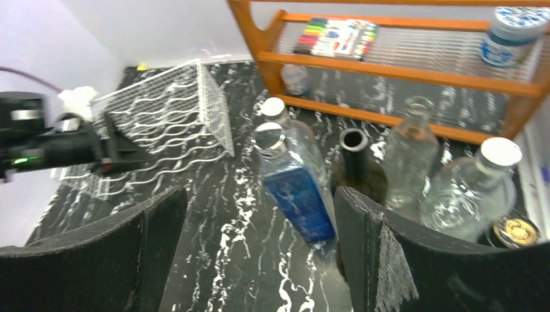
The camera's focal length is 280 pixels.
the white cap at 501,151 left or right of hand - right
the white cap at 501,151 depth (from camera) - 28.9 centimeters
